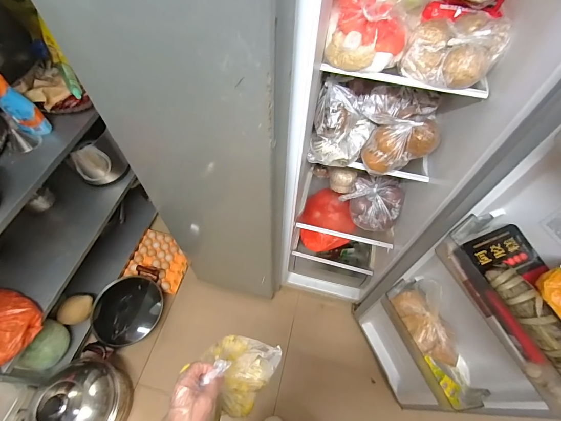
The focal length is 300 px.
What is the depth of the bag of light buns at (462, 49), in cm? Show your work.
Edge pixels: (404, 50), (503, 50)
Actual size ≈ 19.7 cm
Size in pixels = 503 − 404 = 99 px
Depth = focal length × actual size / size in pixels = 300 × 19.7 / 99 = 59.7 cm
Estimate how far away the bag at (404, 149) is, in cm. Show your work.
Edge pixels: (361, 158), (438, 127)
Actual size ≈ 22.9 cm
Size in pixels = √((438 − 361)² + (158 − 127)²) = 83 px
Depth = focal length × actual size / size in pixels = 300 × 22.9 / 83 = 82.8 cm
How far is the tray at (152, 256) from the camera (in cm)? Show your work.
Edge pixels: (133, 253), (185, 274)
Actual size ≈ 30.3 cm
Size in pixels = √((185 − 133)² + (274 − 253)²) = 56 px
Depth = focal length × actual size / size in pixels = 300 × 30.3 / 56 = 162.3 cm
